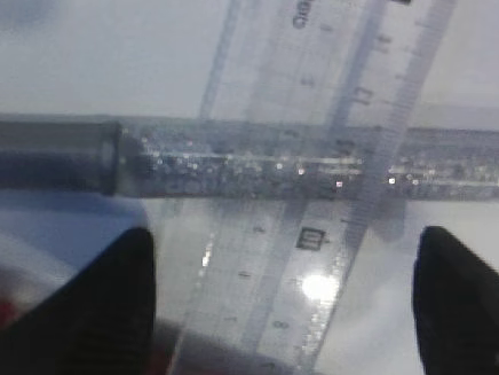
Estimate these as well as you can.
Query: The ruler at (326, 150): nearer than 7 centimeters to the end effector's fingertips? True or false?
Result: true
